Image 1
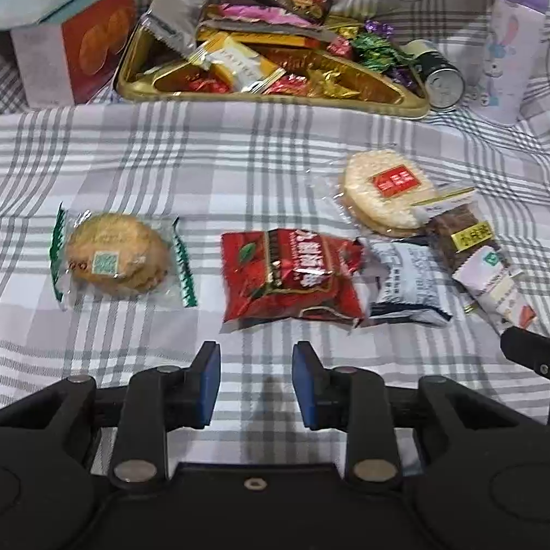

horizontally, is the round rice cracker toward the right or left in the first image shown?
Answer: Right
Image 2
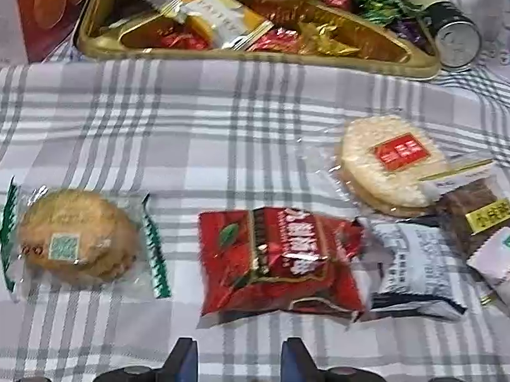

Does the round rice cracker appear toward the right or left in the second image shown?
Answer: Right
